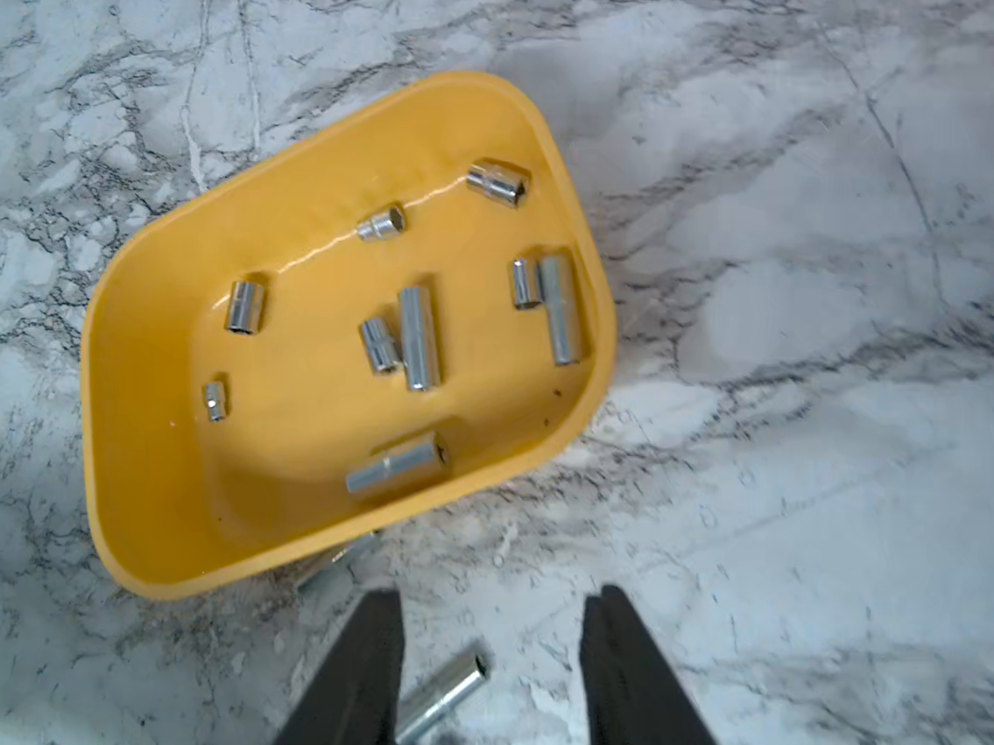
Operator: So how far away from us is the storage box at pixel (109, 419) in this picture?
Robot: roughly 27.9cm
Operator: Right or left: which way to slide the gripper toward the storage box?
Robot: left
